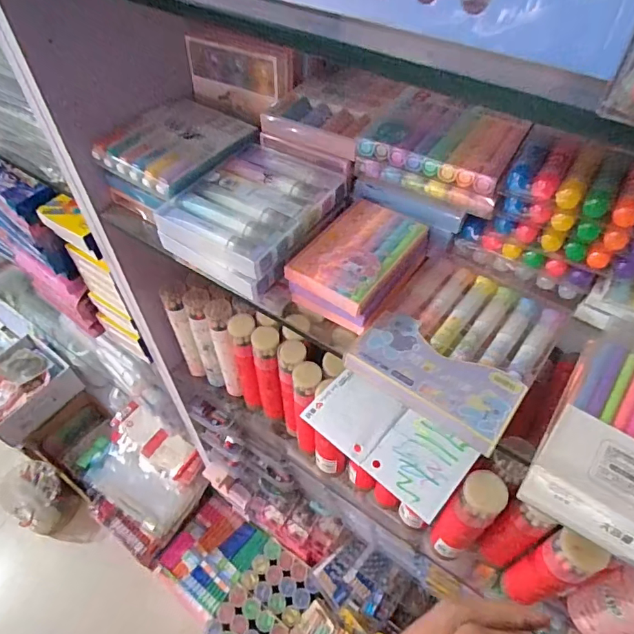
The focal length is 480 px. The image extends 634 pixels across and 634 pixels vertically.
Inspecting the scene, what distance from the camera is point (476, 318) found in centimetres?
40.3

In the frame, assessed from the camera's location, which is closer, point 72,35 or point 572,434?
point 572,434

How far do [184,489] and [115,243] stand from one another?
72.9 cm

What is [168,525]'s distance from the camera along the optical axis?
1.072m

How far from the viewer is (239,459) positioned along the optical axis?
925 millimetres

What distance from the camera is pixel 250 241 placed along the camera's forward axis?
1.308 ft

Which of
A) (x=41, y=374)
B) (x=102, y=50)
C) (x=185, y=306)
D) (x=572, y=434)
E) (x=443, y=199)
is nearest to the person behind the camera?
(x=572, y=434)

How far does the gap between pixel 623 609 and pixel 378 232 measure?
0.428 meters

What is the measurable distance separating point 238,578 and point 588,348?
0.997 m

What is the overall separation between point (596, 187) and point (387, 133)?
0.171m

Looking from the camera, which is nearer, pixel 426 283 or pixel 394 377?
pixel 394 377

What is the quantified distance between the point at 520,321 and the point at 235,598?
0.984 m

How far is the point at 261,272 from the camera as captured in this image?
15.53 inches

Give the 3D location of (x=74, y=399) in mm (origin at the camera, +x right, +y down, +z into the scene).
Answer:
(-731, 248, 1443)

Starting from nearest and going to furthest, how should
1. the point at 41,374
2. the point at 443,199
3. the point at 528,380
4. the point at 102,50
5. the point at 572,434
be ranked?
1. the point at 572,434
2. the point at 528,380
3. the point at 443,199
4. the point at 102,50
5. the point at 41,374

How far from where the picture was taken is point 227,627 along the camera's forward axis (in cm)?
103.7

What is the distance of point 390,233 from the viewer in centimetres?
43.0

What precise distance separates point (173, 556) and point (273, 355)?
0.829 m

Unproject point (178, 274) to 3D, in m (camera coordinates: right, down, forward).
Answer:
(-0.175, -0.054, 0.606)

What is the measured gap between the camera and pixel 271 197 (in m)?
0.435

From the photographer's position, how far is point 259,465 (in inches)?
36.70

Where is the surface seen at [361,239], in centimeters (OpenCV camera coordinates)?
(4.0, -6.9, 42.9)
